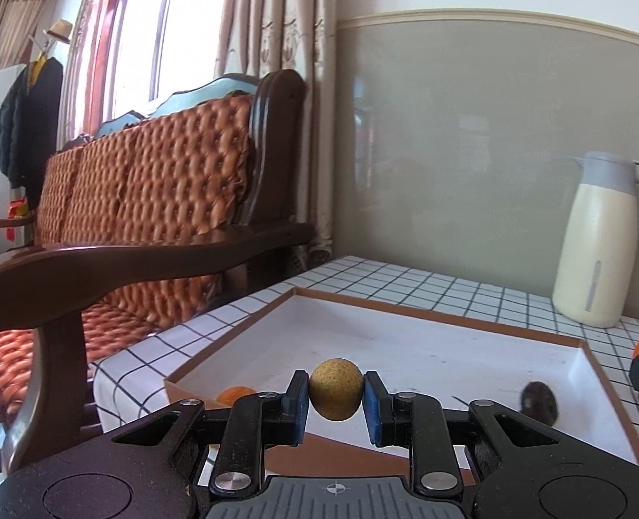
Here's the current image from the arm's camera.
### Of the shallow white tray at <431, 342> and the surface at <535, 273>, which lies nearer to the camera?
The shallow white tray at <431, 342> sits closer.

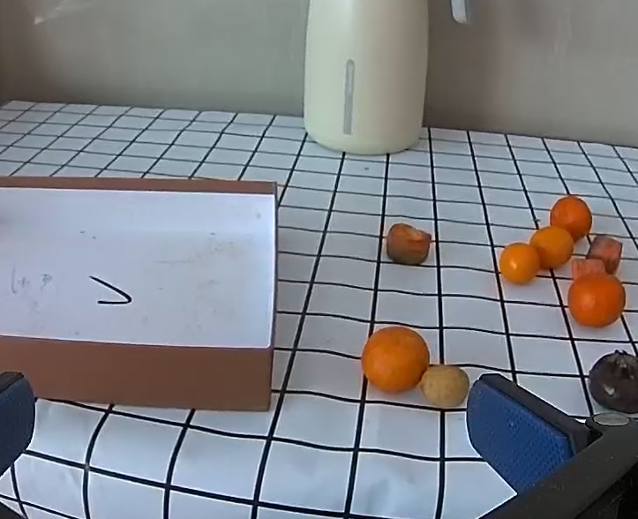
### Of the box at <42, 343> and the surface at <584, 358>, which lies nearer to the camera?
The box at <42, 343> sits closer.

